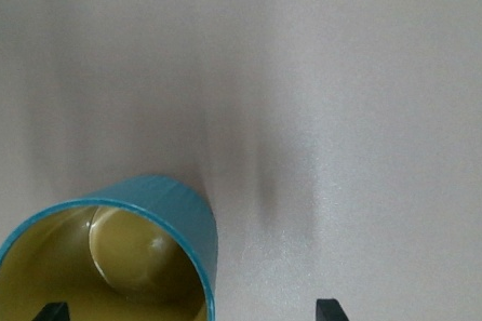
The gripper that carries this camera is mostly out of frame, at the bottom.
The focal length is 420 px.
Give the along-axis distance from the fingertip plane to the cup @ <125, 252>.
0.064 metres.

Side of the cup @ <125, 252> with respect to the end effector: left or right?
Left.

